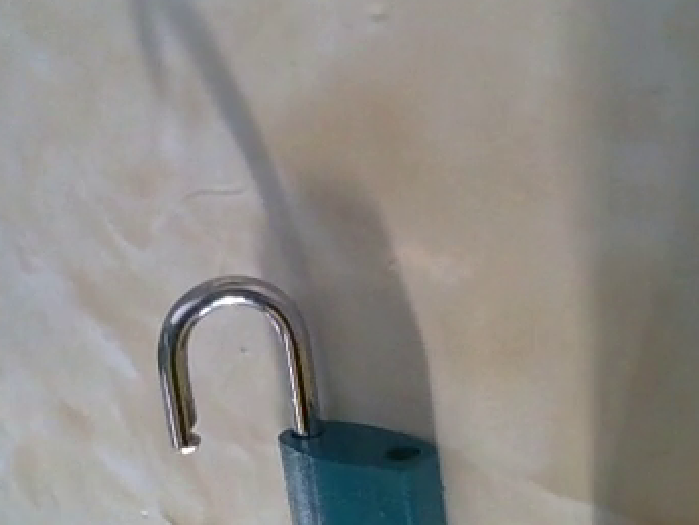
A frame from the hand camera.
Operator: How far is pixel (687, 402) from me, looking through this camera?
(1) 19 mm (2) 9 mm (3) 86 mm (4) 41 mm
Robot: (3) 86 mm
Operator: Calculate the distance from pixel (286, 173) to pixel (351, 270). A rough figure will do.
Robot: 17 mm
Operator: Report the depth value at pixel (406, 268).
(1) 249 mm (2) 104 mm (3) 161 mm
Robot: (2) 104 mm
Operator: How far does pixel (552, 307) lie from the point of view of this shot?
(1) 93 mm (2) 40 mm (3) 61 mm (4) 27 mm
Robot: (1) 93 mm
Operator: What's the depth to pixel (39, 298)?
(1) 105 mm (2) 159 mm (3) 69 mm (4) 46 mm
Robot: (2) 159 mm
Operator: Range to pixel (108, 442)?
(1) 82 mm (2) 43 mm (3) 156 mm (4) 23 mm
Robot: (3) 156 mm
